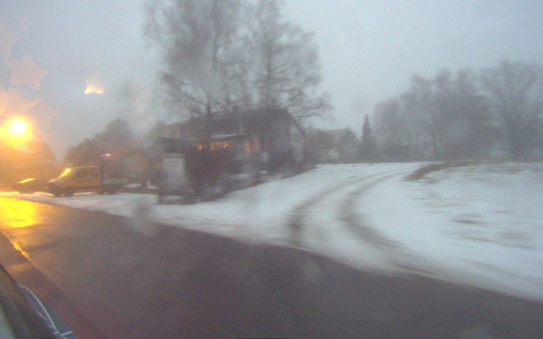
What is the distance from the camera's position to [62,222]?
31.0 feet

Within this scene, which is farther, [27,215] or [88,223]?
[27,215]

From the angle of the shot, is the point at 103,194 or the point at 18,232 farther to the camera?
the point at 103,194

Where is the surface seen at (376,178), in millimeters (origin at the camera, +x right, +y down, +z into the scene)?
(8064, 729, 20863)

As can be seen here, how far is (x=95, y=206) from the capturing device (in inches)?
564

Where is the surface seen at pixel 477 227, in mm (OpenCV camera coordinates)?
(4779, 1297, 6404)

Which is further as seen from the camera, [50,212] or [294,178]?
[294,178]

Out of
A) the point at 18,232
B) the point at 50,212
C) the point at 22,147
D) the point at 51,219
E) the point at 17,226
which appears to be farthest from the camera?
the point at 50,212

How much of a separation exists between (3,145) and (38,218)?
11.1 meters

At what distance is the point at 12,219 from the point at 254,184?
12304mm

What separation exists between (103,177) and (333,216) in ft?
69.7

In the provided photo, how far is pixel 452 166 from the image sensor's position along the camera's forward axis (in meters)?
27.0

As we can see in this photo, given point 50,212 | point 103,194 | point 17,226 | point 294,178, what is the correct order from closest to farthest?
point 17,226 → point 50,212 → point 294,178 → point 103,194

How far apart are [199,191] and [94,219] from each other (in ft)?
14.2

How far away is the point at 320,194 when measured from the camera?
14.1m

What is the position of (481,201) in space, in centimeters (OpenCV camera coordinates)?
(727, 109, 957)

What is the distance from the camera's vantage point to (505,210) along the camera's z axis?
797 cm

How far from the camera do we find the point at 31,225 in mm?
9033

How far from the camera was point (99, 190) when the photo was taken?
22.9 m

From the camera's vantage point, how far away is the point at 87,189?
72.5ft

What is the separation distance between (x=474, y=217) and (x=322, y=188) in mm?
9366

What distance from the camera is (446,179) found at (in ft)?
55.6

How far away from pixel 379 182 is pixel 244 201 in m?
9.97
